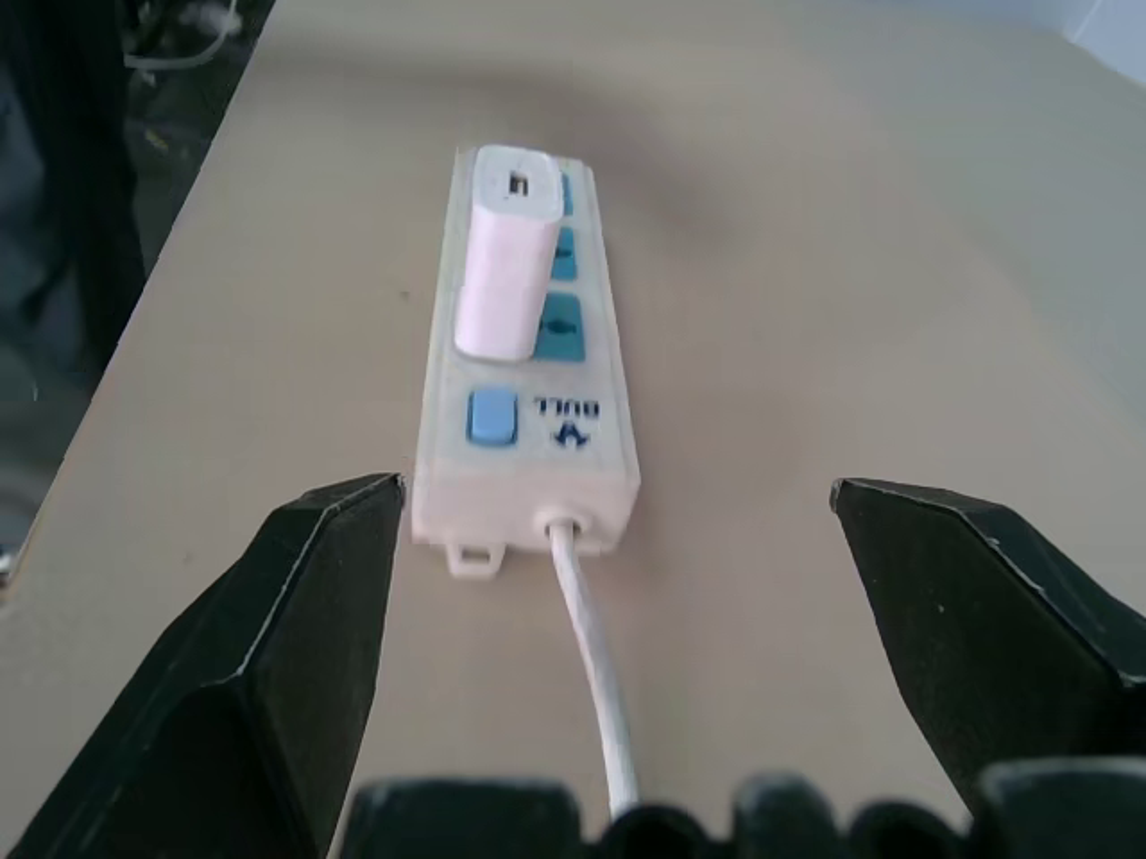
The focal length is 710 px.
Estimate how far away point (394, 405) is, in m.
0.235
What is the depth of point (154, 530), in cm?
18.5
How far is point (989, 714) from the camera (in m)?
0.070
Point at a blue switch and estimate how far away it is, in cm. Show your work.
Position in the image: (491, 428)
Edges: (468, 416), (516, 416)
Size in the image = 516 - 468 = 48 px
Real size ≈ 1.2 cm
Depth = focal length · real size / size in the image = 710 · 1.2 / 48 = 17.8 cm
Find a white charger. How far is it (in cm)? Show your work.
Position in the image: (523, 263)
Edges: (496, 361), (523, 150)
Size in the image = √((523 - 496)² + (361 - 150)²) = 213 px
Real size ≈ 5.7 cm
Depth = focal length · real size / size in the image = 710 · 5.7 / 213 = 19.0 cm
